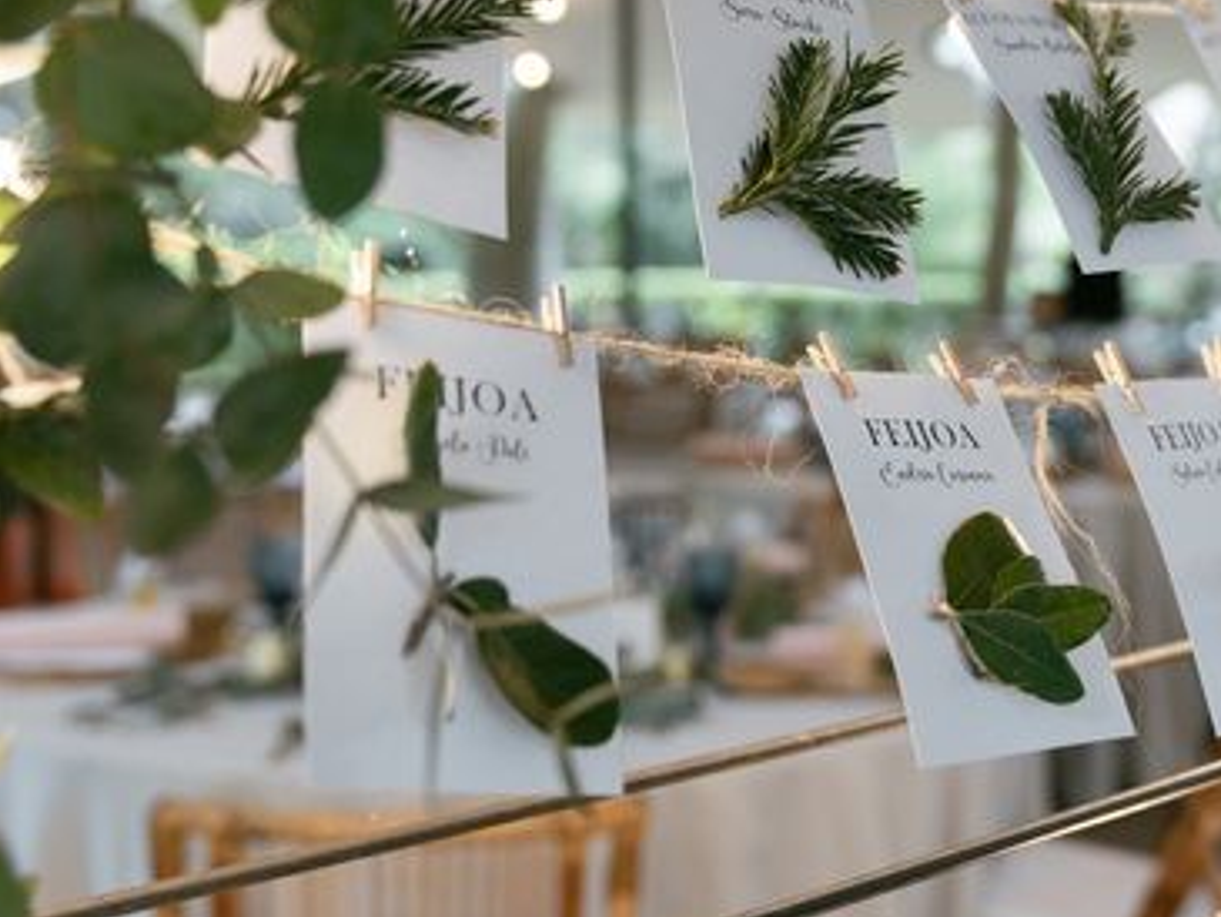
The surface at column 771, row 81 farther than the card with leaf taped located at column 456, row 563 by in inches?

5.4

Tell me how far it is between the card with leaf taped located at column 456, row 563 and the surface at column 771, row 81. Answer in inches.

8.7

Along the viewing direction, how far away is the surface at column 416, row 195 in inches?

34.1

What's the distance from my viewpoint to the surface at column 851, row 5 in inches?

39.7

